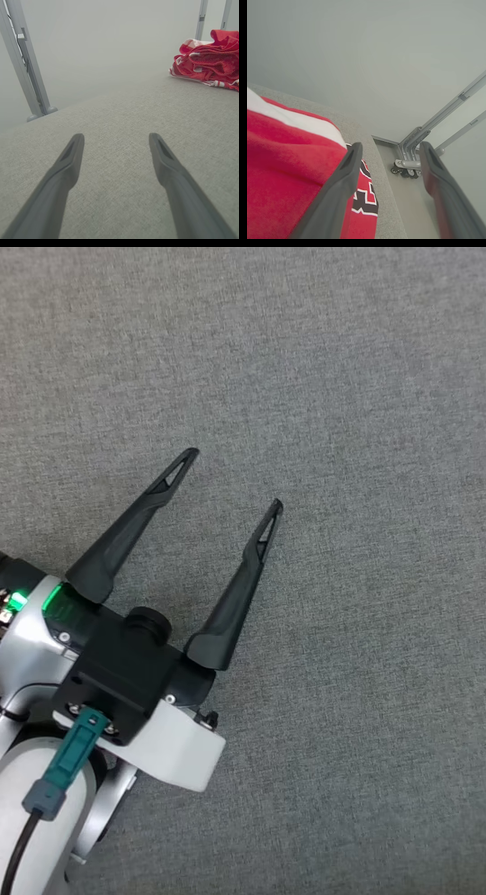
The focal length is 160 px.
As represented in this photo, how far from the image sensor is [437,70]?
22.58 inches

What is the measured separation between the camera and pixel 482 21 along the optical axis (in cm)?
46.7

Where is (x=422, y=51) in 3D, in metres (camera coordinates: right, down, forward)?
(0.179, -0.216, 0.520)

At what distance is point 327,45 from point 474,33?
448 mm

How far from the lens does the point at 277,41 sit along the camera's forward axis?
46.5 cm

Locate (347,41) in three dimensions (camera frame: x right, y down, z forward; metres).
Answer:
(-0.051, -0.215, 0.479)

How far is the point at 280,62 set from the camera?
50.1 centimetres

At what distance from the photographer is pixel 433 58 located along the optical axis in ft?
1.769

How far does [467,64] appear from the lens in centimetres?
56.1

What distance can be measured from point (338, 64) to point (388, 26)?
0.182 meters

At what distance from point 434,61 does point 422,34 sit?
0.108 meters

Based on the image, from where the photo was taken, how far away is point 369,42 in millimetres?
486

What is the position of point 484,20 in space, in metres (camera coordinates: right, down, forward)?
(0.352, -0.301, 0.465)

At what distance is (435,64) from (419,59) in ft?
0.208

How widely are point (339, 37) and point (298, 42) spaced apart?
0.108 m

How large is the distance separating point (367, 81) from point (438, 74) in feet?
0.857

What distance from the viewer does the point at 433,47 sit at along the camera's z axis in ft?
1.685

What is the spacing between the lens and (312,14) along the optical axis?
428 millimetres
